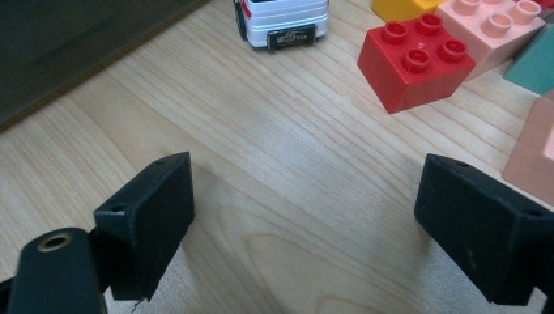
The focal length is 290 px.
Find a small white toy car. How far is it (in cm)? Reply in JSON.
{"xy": [280, 22], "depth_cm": 12.7}
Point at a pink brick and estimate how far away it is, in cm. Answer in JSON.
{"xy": [495, 24], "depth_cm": 11.2}
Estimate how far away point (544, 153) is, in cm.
9.3
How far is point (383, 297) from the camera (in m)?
0.09
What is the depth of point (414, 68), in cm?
10.6
